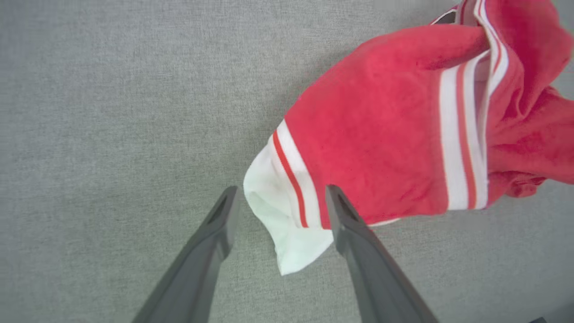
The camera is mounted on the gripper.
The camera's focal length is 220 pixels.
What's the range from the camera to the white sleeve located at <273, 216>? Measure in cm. 15.1 centimetres
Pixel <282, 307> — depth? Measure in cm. 16.0 centimetres
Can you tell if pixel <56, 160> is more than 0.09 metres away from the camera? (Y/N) Y
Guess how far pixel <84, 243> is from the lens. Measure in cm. 13.9 centimetres
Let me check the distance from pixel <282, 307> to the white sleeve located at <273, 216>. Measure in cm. 7.2 centimetres
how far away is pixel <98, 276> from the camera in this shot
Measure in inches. 5.4 inches
